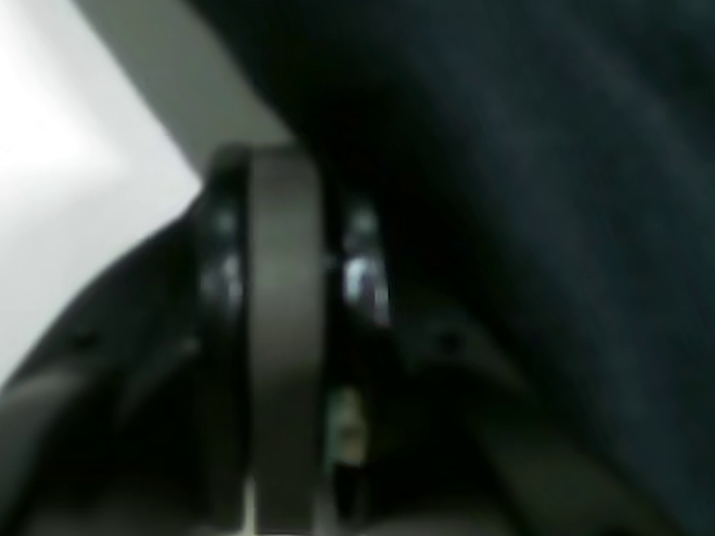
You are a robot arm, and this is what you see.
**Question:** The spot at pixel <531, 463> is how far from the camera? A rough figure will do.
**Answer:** 7 cm

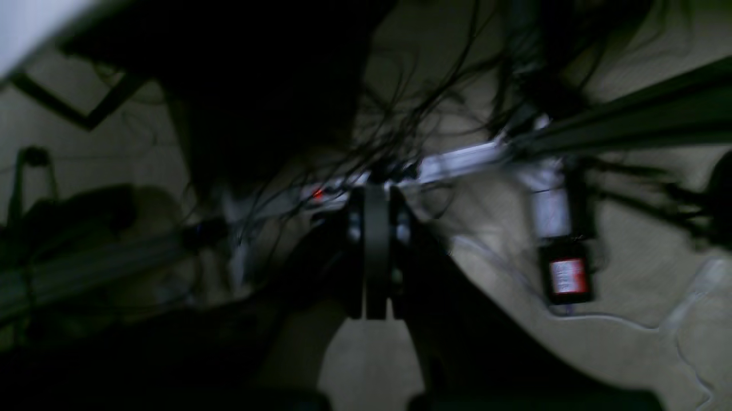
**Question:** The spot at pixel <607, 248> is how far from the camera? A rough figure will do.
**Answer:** 37 cm

